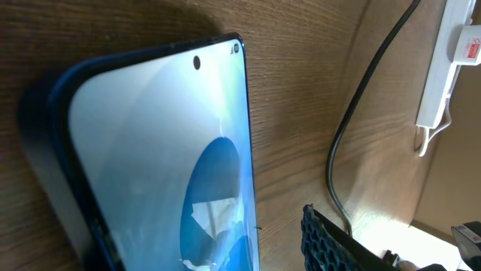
alignment offset from the tool axis to the phone: Left 1.9 cm; up 1.4 cm.
the phone z distance from camera: 7.8 cm.
